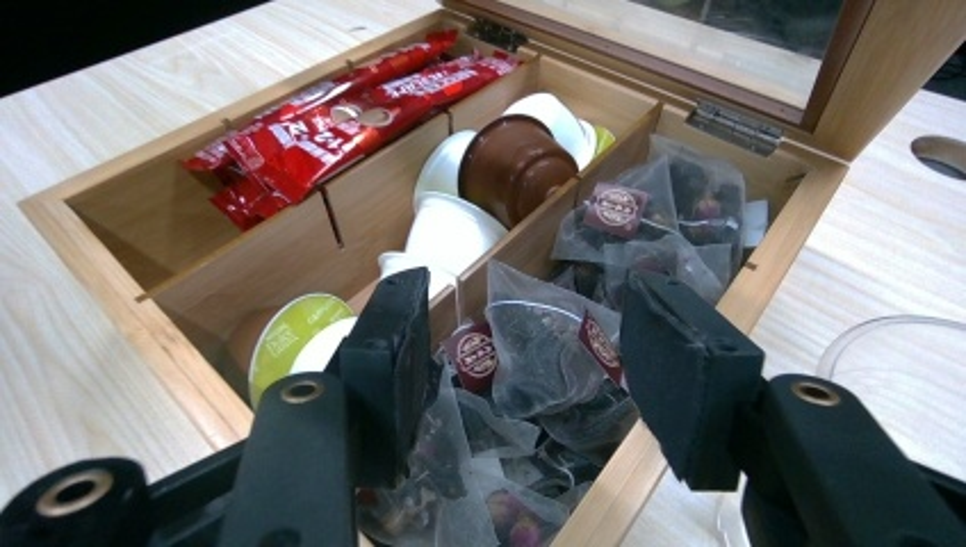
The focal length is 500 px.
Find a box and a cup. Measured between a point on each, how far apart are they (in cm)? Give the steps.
Box: at (158, 256), depth ≈ 22.2 cm
Cup: at (518, 165), depth ≈ 19.5 cm
Gap in the image plane ≈ 16.4 cm
Depth gap = 22.2 − 19.5 = 2.7 cm
Total distance = √(gap in the image plane² + depth gap²) = √(16.4² + 2.7²) = 16.6 cm
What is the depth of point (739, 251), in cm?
19.0
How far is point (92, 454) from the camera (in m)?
0.197
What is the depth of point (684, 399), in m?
0.073
